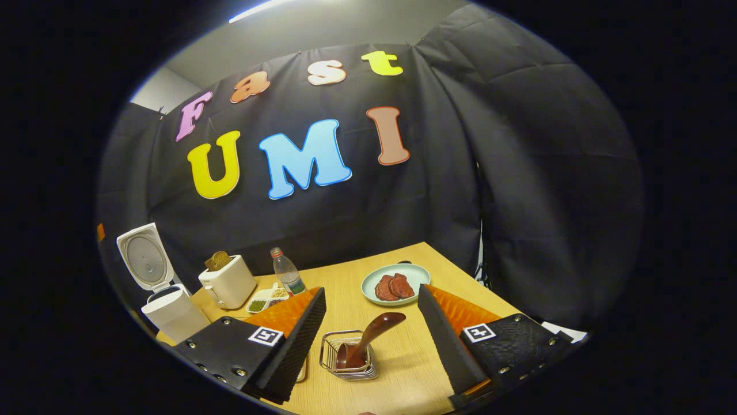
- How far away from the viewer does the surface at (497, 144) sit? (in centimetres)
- It's 56.9 centimetres away.
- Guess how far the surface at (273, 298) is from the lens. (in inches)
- The depth is 19.5 inches.
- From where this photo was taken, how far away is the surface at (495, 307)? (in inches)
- The surface at (495, 307) sits about 11.3 inches away.
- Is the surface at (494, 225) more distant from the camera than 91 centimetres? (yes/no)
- No.
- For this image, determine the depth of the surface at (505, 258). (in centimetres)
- That's 63.5 centimetres.
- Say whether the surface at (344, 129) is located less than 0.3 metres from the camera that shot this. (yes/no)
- No.
